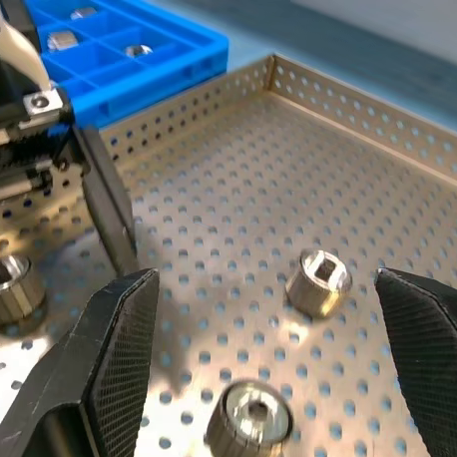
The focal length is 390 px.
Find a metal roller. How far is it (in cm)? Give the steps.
Position in the image: (249, 428)
Edges: (213, 412), (282, 445)
Span in the image = sqrt((282 - 213)^2 + (445 - 412)^2) = 76 px
Actual span: about 3.4 cm
Distance = focal length * actual span / span in the image = 390 * 3.4 / 76 = 17.4 cm
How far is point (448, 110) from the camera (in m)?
0.45
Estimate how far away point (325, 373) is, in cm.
21.9
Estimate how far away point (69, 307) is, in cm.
23.1
